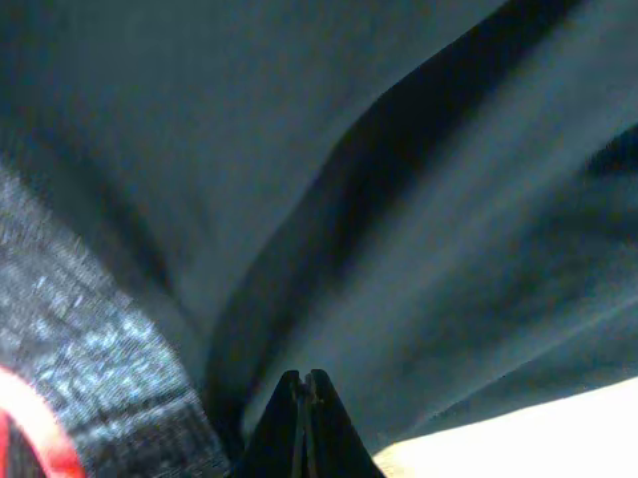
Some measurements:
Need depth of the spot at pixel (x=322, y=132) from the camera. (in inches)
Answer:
5.3in.
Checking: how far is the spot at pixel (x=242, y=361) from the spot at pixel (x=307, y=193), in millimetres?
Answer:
62mm.
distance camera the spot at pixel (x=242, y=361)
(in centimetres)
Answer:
14.7cm.
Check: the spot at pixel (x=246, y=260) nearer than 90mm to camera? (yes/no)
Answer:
No.
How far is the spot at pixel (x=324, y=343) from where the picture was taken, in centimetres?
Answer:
15.1cm.
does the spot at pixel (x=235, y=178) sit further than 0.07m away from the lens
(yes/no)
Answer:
Yes.
